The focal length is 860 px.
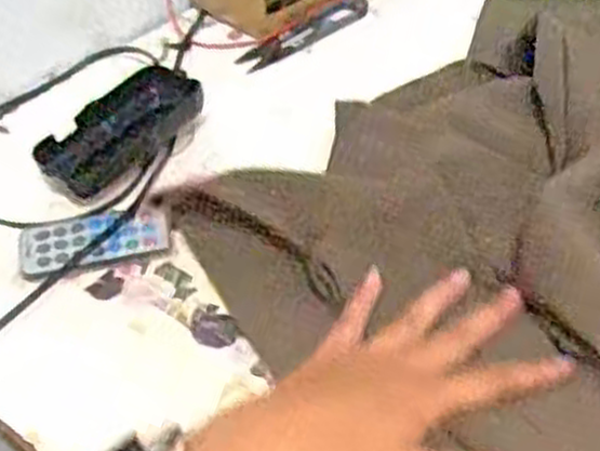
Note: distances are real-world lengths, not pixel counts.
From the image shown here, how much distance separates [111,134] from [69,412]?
0.182 meters

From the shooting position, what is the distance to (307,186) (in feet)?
1.593

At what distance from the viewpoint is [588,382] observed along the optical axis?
0.405 metres

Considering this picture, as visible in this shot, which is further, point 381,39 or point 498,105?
point 381,39

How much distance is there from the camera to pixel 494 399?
16.03 inches

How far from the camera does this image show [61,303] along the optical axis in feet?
1.572

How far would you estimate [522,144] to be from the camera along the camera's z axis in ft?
1.641

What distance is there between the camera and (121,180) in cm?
54.5

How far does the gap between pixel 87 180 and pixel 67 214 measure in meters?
0.024

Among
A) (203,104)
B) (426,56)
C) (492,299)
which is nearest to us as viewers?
(492,299)

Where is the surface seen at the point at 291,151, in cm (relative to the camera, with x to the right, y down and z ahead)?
(-0.4, -4.6, 57.5)

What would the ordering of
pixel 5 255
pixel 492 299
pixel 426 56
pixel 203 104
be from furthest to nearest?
pixel 426 56
pixel 203 104
pixel 5 255
pixel 492 299

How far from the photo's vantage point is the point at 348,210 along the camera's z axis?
0.479m

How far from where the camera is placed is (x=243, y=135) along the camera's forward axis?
579 mm

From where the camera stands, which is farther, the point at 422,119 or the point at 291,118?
the point at 291,118

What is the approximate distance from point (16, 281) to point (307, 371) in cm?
18.5

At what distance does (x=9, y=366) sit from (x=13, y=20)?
23.8 centimetres

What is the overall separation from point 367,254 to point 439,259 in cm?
4.0

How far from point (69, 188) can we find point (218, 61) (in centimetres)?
15.2

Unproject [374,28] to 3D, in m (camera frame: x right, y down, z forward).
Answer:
(0.057, -0.143, 0.659)

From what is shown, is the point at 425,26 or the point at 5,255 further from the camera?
the point at 425,26

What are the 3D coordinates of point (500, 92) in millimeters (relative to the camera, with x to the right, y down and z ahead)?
(123, -81, 533)

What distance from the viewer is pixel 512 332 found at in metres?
0.435
